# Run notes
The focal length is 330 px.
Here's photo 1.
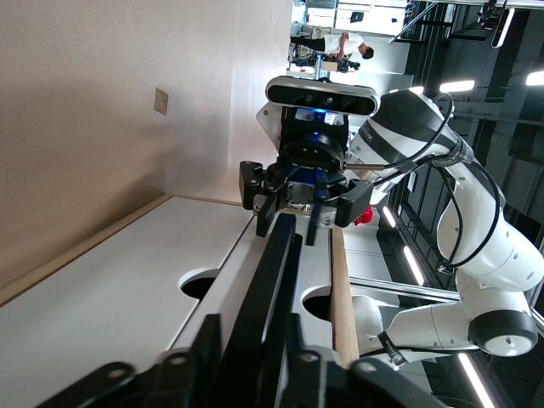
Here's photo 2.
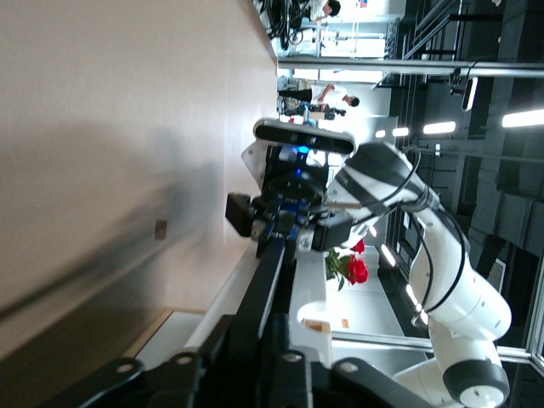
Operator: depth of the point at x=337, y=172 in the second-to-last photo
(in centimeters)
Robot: about 33.5 centimeters
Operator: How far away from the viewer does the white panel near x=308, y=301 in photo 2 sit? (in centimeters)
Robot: about 22.6 centimeters
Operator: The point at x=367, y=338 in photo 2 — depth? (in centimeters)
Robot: about 151.1 centimeters
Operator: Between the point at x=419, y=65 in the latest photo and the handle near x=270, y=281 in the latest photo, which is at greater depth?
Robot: the point at x=419, y=65 in the latest photo
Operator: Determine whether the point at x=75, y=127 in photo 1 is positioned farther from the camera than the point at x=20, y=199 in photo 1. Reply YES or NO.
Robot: YES
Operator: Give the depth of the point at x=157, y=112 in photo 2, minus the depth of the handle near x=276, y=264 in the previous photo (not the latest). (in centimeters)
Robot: 16.8 centimeters
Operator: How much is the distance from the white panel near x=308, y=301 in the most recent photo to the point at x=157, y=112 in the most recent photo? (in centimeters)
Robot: about 27.0 centimeters
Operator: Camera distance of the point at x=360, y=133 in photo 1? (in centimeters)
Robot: about 46.3 centimeters
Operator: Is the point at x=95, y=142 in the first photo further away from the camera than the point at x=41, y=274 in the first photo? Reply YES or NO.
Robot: YES
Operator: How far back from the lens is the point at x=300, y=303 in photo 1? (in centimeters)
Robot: about 21.3 centimeters
